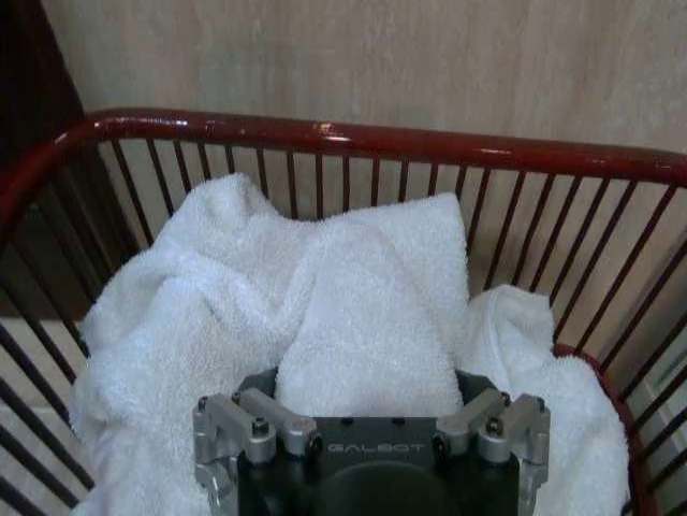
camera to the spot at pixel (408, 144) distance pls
0.231 meters
